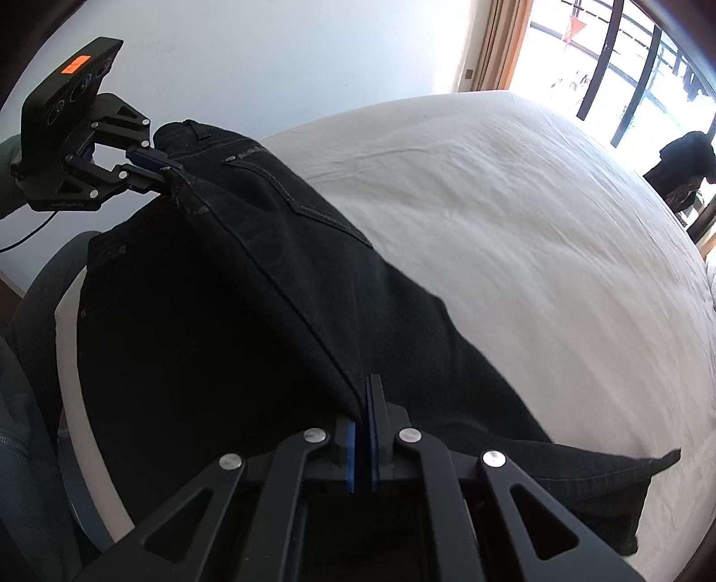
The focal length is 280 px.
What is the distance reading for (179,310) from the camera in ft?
0.552

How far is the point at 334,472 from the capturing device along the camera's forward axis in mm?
65

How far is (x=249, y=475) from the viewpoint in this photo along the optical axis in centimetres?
6.0

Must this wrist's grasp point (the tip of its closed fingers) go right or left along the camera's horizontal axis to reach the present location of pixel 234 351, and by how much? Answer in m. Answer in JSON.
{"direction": "left", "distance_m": 0.080}

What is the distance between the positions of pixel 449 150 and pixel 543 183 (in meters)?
0.172

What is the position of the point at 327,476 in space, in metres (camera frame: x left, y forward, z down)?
(0.008, 0.063, 0.044)

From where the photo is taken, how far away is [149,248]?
0.604 ft

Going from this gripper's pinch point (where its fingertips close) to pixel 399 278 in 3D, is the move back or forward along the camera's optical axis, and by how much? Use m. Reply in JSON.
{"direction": "forward", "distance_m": 0.075}

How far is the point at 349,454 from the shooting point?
0.234ft

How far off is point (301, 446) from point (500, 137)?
0.564m

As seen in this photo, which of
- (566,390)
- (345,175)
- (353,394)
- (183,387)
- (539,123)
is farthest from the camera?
(539,123)

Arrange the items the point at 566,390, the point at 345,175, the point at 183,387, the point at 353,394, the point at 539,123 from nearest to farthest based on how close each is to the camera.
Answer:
1. the point at 353,394
2. the point at 183,387
3. the point at 566,390
4. the point at 345,175
5. the point at 539,123

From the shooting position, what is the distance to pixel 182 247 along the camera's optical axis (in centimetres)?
18.7

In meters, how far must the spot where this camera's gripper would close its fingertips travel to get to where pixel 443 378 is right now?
0.068

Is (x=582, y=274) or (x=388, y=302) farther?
(x=582, y=274)

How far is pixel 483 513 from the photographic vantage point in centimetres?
5.0

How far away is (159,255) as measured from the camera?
183mm

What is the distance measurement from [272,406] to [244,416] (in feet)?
0.060

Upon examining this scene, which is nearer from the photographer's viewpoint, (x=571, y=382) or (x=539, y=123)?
(x=571, y=382)

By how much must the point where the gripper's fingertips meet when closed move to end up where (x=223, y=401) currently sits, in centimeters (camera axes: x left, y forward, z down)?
(8.2, 1.6, 2.0)

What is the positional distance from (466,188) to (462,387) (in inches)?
9.68

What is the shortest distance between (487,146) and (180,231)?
18.19 inches

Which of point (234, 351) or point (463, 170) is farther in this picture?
point (463, 170)

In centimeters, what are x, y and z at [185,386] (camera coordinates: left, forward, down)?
(11.0, 14.6, 5.0)

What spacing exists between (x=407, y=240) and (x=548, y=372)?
0.182 meters

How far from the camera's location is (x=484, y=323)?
0.699 feet

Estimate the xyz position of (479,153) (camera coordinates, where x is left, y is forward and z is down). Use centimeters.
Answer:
(-19.2, 35.2, -24.5)
